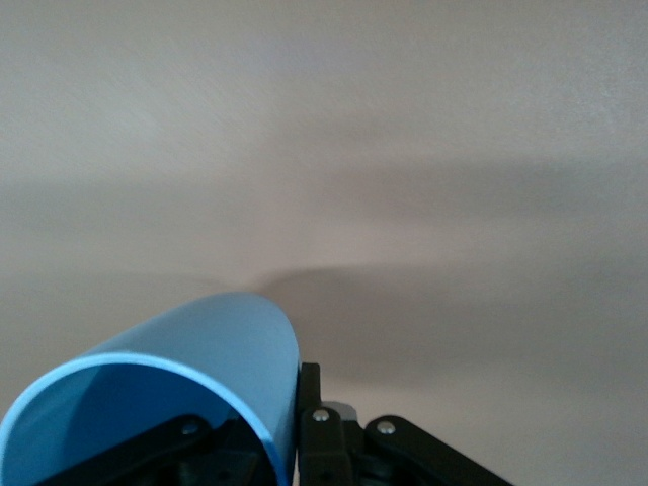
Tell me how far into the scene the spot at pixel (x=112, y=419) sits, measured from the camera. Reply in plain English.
It's 149 mm away.

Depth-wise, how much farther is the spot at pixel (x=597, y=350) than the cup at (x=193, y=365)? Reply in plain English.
Just about 118 mm.

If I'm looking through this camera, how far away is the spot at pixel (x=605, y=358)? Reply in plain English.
Roughly 223 mm.

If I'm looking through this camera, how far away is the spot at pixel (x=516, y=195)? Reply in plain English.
About 205 mm from the camera.

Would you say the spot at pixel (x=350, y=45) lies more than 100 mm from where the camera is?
yes

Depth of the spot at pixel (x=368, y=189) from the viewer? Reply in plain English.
Somewhere near 208 mm.

